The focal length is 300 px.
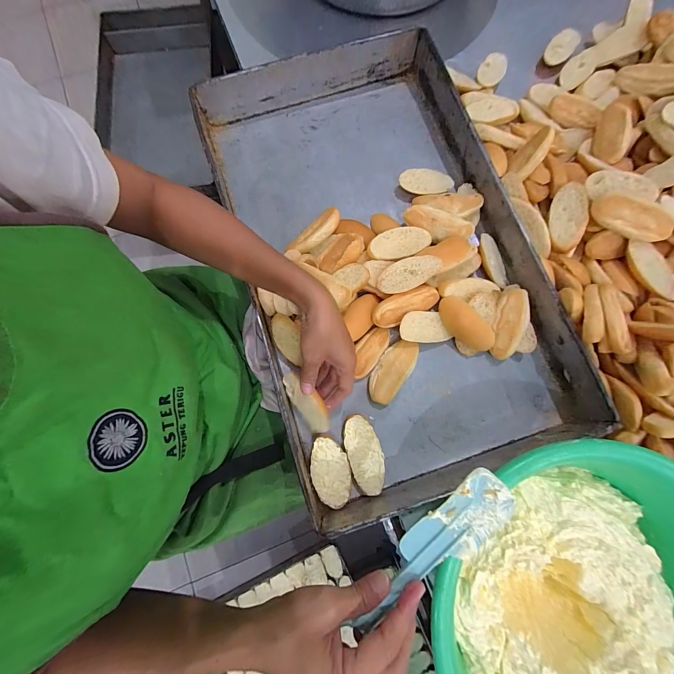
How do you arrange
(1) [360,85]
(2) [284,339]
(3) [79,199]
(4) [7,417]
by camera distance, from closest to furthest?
(4) [7,417]
(3) [79,199]
(2) [284,339]
(1) [360,85]

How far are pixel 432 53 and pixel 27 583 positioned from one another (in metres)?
0.67

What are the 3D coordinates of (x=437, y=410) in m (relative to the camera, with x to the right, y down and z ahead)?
(0.135, 0.098, 0.403)

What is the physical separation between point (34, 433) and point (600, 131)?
706 millimetres

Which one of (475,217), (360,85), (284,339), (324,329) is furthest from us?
(360,85)

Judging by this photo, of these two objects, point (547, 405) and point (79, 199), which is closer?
point (79, 199)

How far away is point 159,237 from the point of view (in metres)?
0.31

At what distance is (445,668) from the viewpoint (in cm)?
25.0

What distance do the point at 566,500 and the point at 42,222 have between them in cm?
49.4

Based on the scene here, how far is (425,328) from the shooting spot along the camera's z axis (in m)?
0.40

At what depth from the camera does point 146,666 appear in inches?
8.67

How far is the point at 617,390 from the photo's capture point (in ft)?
1.20

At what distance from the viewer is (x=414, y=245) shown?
1.372 feet

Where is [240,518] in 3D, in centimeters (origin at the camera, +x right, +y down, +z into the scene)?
(-12.8, 24.0, 39.8)

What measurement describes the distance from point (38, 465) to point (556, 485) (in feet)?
1.43

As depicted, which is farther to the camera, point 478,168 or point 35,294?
point 478,168

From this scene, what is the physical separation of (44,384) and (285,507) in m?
0.38

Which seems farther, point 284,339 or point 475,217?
point 475,217

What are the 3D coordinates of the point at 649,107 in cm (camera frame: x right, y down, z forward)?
(45.0, -33.0, 43.3)

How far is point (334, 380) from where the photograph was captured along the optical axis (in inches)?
14.71

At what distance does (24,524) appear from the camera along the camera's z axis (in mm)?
141

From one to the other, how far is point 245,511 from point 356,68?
2.215 feet

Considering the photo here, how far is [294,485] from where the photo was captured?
0.41 metres
